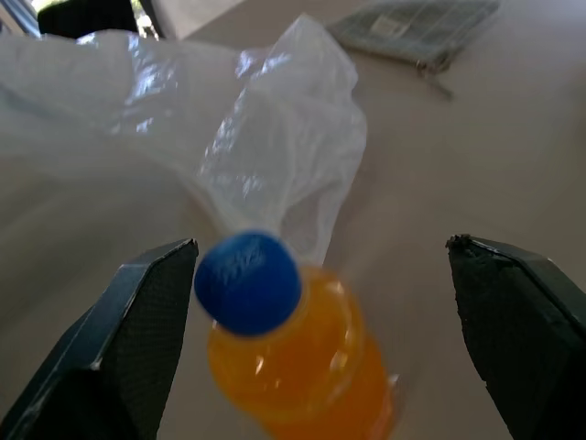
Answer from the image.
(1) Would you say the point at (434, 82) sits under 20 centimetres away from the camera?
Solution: no
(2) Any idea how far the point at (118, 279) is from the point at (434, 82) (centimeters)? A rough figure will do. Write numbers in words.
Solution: forty centimetres
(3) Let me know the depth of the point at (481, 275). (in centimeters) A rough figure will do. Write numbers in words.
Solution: eight centimetres
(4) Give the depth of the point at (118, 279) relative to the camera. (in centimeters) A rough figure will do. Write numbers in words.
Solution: seven centimetres
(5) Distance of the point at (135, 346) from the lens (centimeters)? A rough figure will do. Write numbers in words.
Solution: six centimetres
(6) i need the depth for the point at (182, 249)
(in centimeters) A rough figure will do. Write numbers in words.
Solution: nine centimetres
